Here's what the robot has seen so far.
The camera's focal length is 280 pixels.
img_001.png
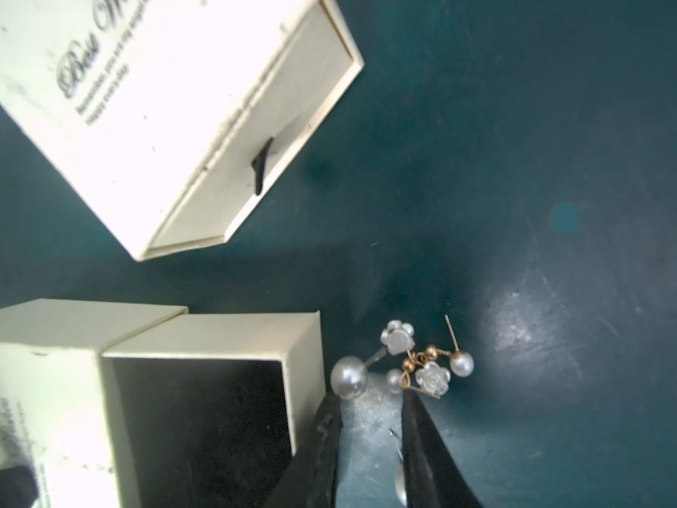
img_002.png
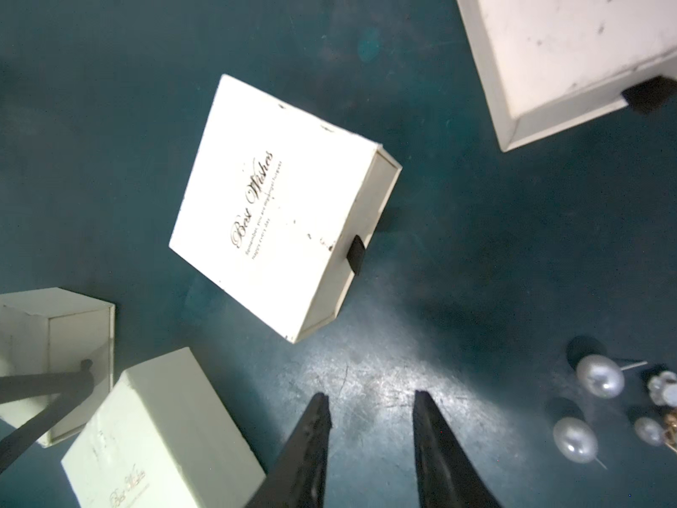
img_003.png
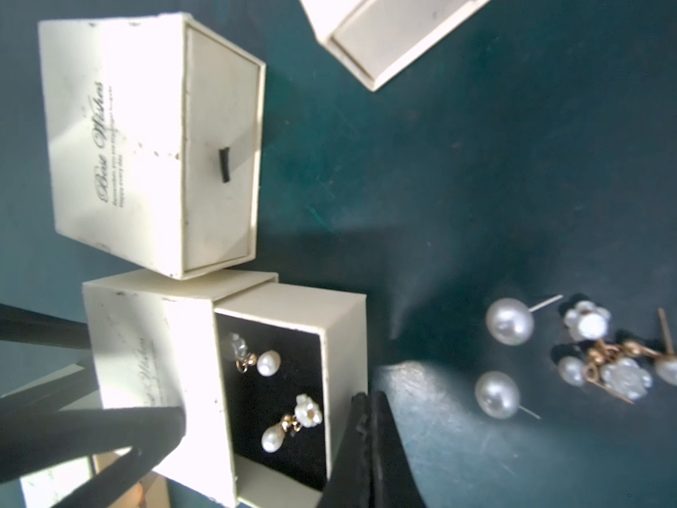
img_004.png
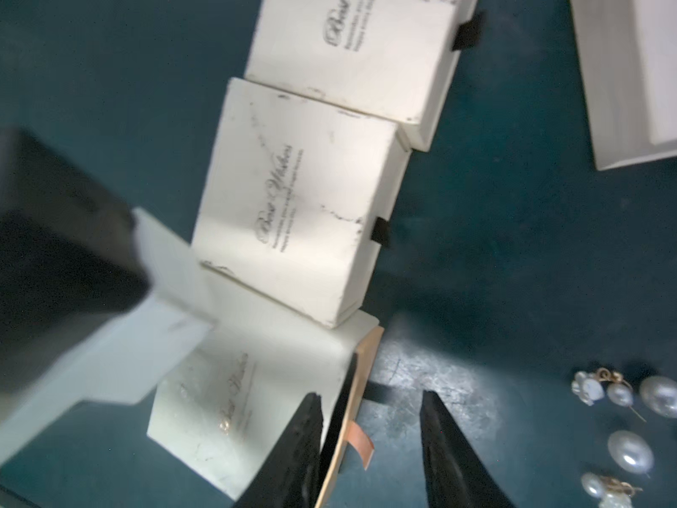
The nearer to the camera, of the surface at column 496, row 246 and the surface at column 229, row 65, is the surface at column 496, row 246.
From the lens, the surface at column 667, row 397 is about 10 centimeters away.
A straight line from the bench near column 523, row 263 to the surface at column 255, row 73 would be 14 centimeters long.
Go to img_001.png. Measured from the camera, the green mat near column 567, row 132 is 8 centimeters away.
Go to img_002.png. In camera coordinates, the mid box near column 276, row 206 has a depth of 12 centimeters.
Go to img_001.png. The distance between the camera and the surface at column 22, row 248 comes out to 15 centimeters.
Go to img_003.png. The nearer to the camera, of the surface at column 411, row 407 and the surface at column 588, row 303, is the surface at column 588, row 303.
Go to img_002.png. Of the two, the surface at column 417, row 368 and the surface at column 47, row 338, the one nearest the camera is the surface at column 417, row 368.
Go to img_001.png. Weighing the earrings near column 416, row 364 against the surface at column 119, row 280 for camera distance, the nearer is the earrings near column 416, row 364.
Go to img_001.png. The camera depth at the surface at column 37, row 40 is 8 centimeters.
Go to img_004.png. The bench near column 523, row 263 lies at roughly 12 centimeters from the camera.
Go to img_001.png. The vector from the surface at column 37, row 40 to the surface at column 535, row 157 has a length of 14 centimeters.
